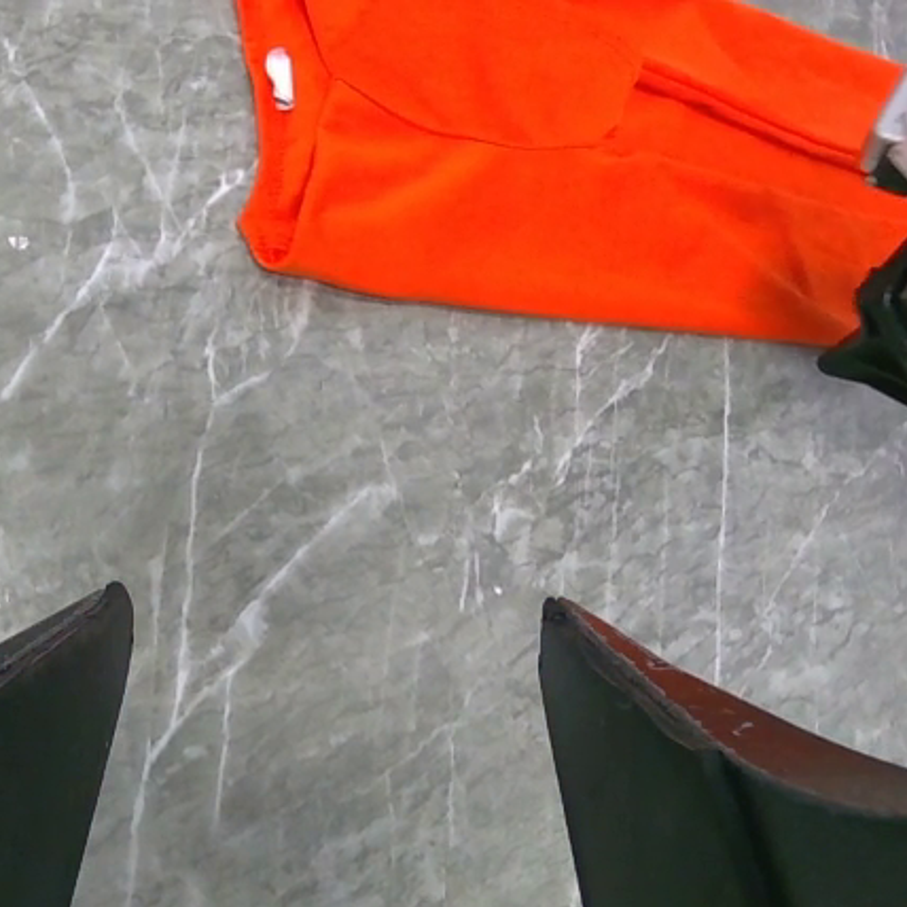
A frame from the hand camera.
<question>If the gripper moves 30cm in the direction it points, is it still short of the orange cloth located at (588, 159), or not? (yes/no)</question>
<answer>yes</answer>
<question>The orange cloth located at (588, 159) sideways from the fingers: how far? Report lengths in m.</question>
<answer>0.124m right</answer>
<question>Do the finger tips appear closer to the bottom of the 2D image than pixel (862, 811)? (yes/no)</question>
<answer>no</answer>
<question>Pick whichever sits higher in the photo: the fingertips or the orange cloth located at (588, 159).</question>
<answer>the orange cloth located at (588, 159)</answer>
